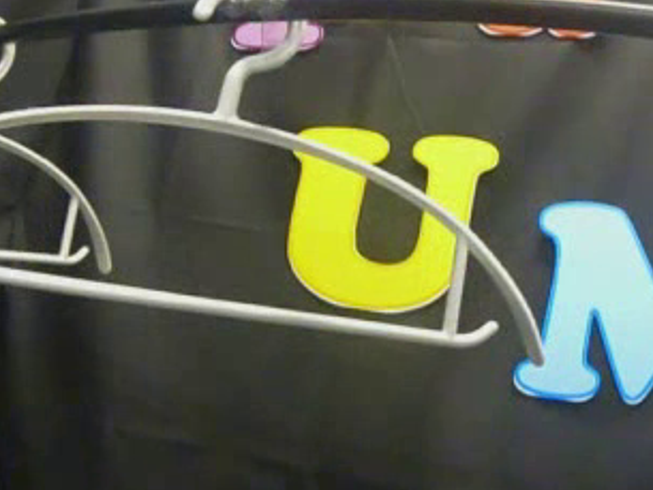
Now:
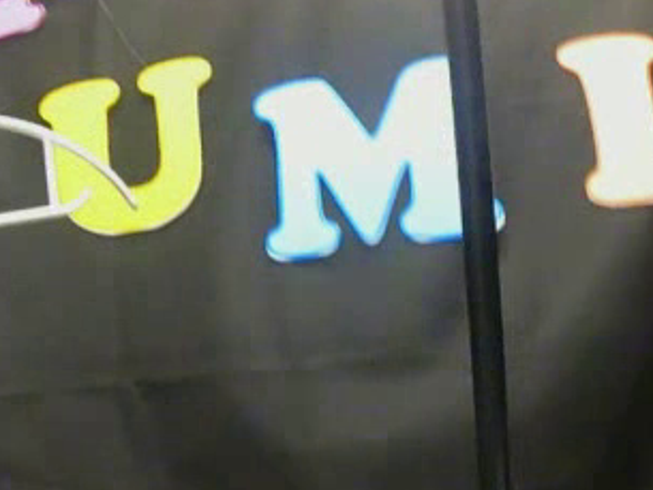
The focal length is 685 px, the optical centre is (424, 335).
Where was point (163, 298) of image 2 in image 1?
[379, 392]
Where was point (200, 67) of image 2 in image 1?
[487, 153]
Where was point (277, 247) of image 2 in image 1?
[526, 378]
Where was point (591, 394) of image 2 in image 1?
out of view
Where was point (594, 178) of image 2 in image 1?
out of view
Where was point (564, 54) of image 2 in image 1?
out of view
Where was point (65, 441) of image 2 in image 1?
out of view
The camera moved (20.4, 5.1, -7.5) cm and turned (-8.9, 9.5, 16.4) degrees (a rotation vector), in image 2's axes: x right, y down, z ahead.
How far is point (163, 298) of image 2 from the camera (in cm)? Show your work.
Match in image 1: (379, 392)
Lens distortion: too large to triangulate
Depth ~ 105.6 cm
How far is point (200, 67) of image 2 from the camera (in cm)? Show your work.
Match in image 1: (487, 153)
Lens distortion: too large to triangulate
Depth ~ 102.7 cm
